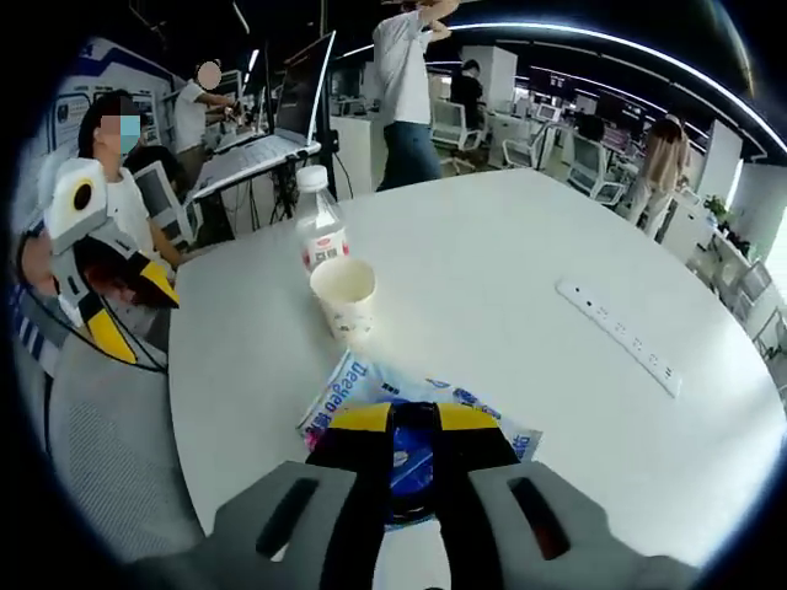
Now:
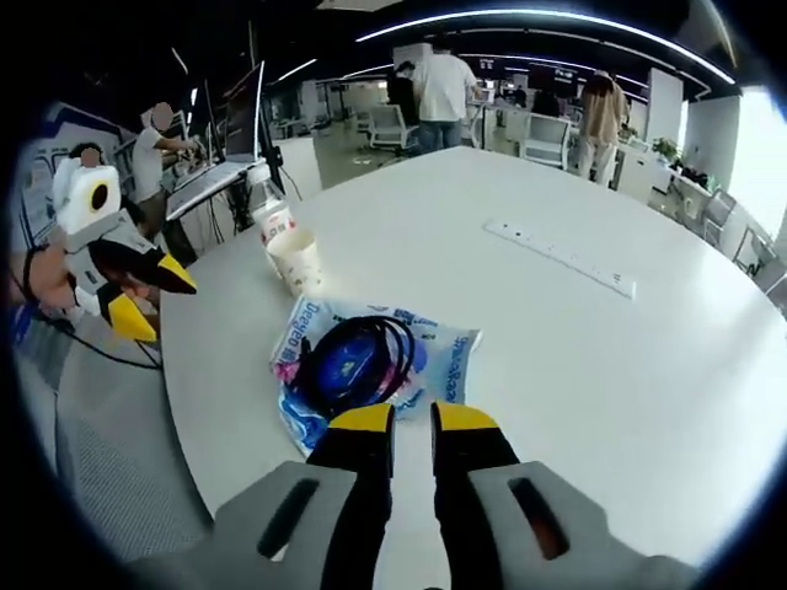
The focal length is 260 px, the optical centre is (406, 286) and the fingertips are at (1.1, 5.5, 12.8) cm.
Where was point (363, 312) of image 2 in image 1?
[419, 388]
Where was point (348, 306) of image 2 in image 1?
[402, 375]
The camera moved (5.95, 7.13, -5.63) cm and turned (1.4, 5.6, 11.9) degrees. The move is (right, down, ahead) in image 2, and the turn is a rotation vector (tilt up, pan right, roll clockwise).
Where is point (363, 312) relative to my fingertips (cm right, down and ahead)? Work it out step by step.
In image 1: (419, 388)
Lens distortion: small
Corrected for the turn = (419, 388) rotated by (-1.4, -5.6, -11.9) degrees = (415, 393)
Disparity in y = 393 − 312 = 81 px
Pixels from centre = 393 − 286 = 107 px
Depth = (focal length × move down − pixels from centre × move ahead) ÷ disparity = (260 × 7.13 − 107 × (-5.63)) ÷ 81 = (1853.8 − (-602.41)) ÷ 81 = 2456.21 ÷ 81 = 30.3 cm
Right of the camera = (x − centre x) × depth ÷ focal length = (363 − 406) × 30.3 ÷ 260 = -5.0 cm
Down from the camera = (y − centre y) × depth ÷ focal length = (312 − 286) × 30.3 ÷ 260 = 3.0 cm
From the fingertips = (right, down, depth) − fingertips = (-5.0, 3.0, 30.3) − (1.1, 5.5, 12.8) = (-6.1, -2.5, 17.5) cm
Between the fingers? no
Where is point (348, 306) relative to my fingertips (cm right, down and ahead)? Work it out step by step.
In image 1: (402, 375)
Lens distortion: small
Corrected for the turn = (402, 375) rotated by (-1.4, -5.6, -11.9) degrees = (396, 384)
Disparity in y = 384 − 306 = 78 px
Pixels from centre = 384 − 286 = 98 px
Depth = (focal length × move down − pixels from centre × move ahead) ÷ disparity = (260 × 7.13 − 98 × (-5.63)) ÷ 78 = (1853.8 − (-551.74)) ÷ 78 = 2405.54 ÷ 78 = 30.8 cm
Right of the camera = (x − centre x) × depth ÷ focal length = (348 − 406) × 30.8 ÷ 260 = -6.9 cm
Down from the camera = (y − centre y) × depth ÷ focal length = (306 − 286) × 30.8 ÷ 260 = 2.4 cm
From the fingertips = (right, down, depth) − fingertips = (-6.9, 2.4, 30.8) − (1.1, 5.5, 12.8) = (-8.0, -3.1, 18.0) cm
Between the fingers? no
